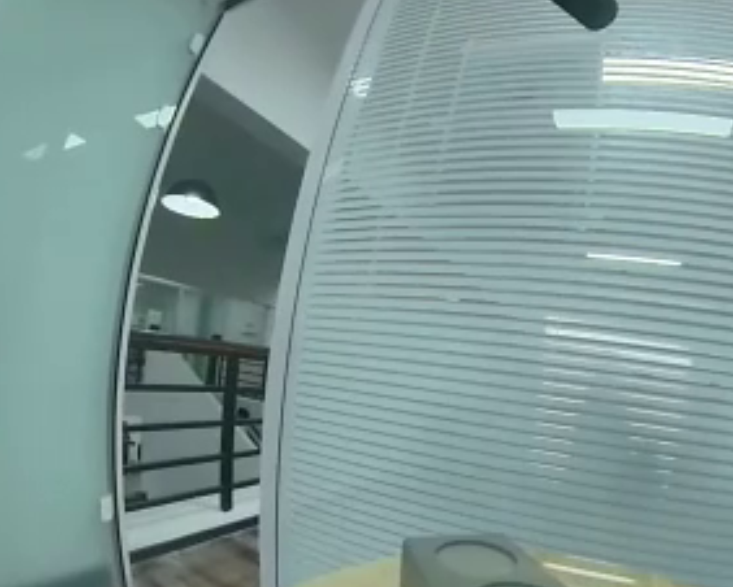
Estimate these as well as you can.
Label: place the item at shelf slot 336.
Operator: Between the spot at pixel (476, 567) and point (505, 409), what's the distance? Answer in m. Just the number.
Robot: 0.367
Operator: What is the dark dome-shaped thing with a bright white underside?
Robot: It is a hanging ceiling lamp.
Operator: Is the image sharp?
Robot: No, it looks rather soft and a little blurry.
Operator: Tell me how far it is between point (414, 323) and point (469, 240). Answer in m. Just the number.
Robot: 0.180
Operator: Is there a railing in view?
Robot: Yes, there is.
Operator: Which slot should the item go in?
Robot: Slot 336.
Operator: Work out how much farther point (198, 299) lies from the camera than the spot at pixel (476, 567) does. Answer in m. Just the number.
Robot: 4.158
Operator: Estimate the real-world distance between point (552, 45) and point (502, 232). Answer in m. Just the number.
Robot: 0.438
